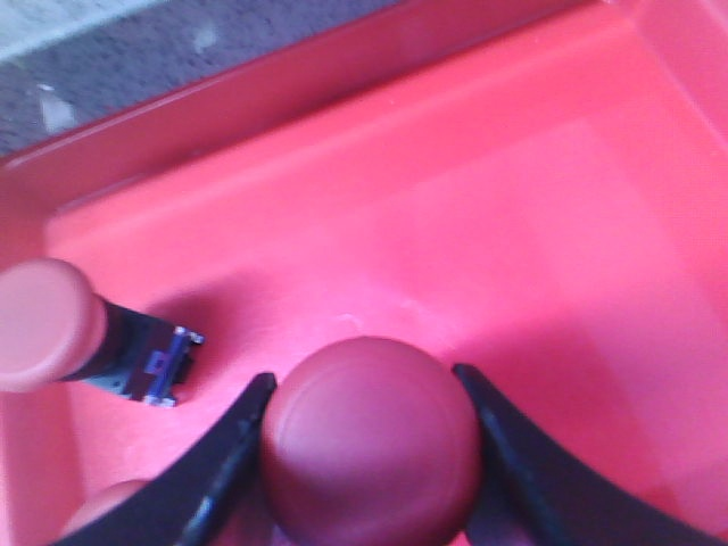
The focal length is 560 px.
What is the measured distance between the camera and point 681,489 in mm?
189

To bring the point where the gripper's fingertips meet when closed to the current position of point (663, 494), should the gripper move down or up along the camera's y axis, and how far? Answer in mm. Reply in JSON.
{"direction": "down", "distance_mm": 46}

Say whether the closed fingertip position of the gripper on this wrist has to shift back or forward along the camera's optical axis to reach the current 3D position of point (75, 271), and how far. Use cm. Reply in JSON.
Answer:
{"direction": "forward", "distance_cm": 4.8}

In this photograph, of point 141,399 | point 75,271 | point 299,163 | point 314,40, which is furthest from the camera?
point 299,163

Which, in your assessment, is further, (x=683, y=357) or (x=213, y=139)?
(x=213, y=139)

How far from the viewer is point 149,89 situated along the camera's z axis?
0.683ft

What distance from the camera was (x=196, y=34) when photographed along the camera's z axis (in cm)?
19.1

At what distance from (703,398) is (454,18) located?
175 mm

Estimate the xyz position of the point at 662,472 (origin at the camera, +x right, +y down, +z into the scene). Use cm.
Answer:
(10.2, 7.2, 19.1)

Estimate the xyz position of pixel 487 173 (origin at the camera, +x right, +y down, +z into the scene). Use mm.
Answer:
(54, -37, 237)

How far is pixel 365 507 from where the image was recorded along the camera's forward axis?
0.081 meters

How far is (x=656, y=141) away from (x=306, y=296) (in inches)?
6.17

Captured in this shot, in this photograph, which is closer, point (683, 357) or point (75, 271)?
point (75, 271)

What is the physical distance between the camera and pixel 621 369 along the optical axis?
0.204 meters

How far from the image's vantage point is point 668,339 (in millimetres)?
206

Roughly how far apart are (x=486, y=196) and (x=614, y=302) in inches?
2.53

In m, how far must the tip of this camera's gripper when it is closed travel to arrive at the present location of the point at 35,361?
0.098

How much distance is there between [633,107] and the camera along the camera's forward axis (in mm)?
238

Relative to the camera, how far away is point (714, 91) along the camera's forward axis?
0.731 feet

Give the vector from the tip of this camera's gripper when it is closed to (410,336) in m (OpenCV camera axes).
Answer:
(0.016, -0.002, 0.101)

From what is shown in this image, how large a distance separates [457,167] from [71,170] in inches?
6.43

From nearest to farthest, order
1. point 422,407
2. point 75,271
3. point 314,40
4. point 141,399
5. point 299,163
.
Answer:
1. point 422,407
2. point 75,271
3. point 141,399
4. point 314,40
5. point 299,163

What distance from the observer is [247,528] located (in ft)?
0.263

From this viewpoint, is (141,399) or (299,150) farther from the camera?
(299,150)

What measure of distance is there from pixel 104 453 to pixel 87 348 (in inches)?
2.91

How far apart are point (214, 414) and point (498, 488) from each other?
158mm

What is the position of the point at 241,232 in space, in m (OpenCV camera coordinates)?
(-0.051, -0.012, 0.243)
